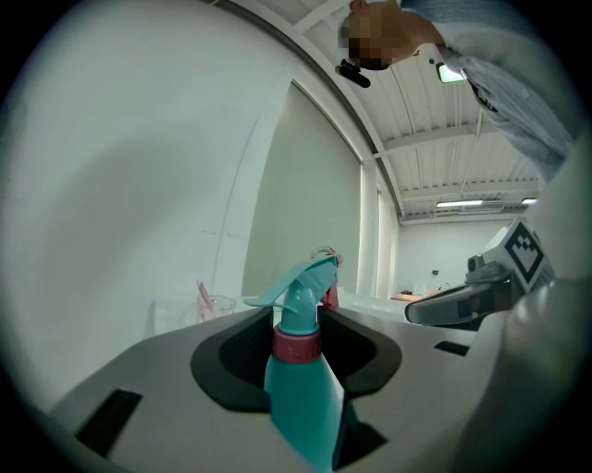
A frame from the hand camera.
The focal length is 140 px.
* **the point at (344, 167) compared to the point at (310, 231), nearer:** The point at (310, 231).
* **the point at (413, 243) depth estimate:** 3.71 m.
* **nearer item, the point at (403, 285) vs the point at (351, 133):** The point at (351, 133).
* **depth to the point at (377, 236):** 1.79 m.
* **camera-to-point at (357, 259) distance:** 1.66 m.
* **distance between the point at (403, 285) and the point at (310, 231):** 4.52 m.
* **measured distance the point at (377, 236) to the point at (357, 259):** 0.48 m.
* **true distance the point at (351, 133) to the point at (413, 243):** 4.11 m.
